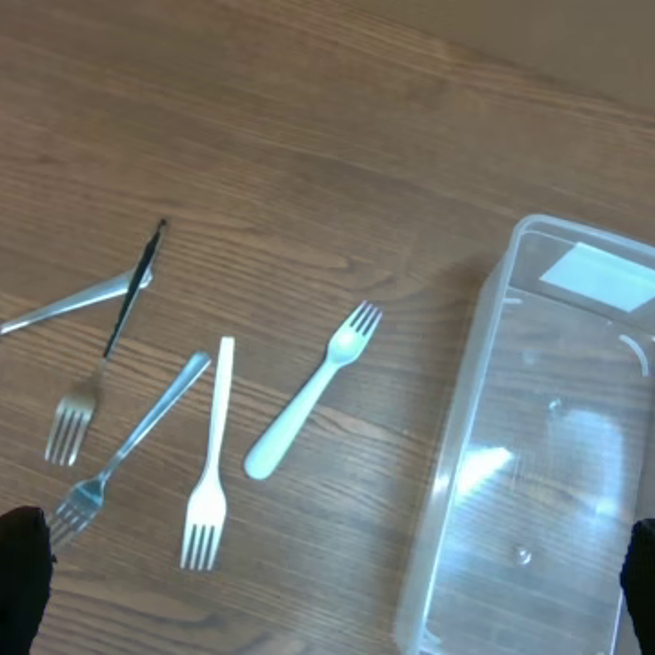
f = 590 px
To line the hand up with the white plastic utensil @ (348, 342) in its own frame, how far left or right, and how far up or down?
right: 0.6 centimetres and down: 14.3 centimetres
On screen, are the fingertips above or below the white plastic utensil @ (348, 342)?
below
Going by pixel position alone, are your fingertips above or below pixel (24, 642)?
above
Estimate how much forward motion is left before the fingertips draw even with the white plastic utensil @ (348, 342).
34.4 centimetres
